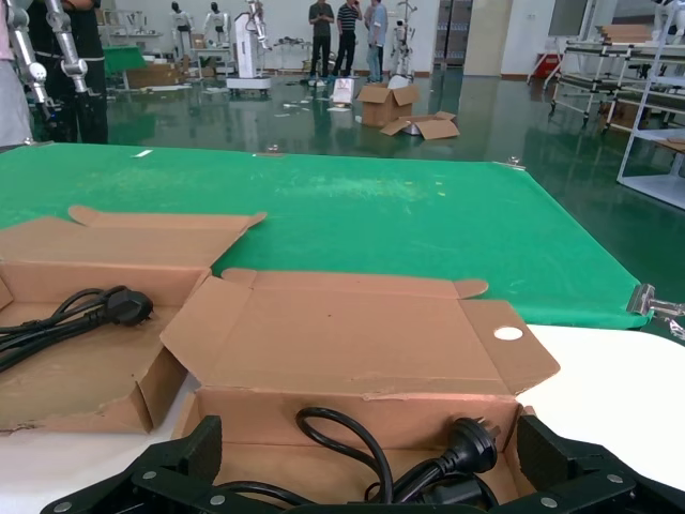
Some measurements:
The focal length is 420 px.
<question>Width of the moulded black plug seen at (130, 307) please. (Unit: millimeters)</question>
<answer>approx. 42 millimeters</answer>
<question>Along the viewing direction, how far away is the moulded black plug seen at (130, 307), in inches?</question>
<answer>approx. 16.7 inches</answer>
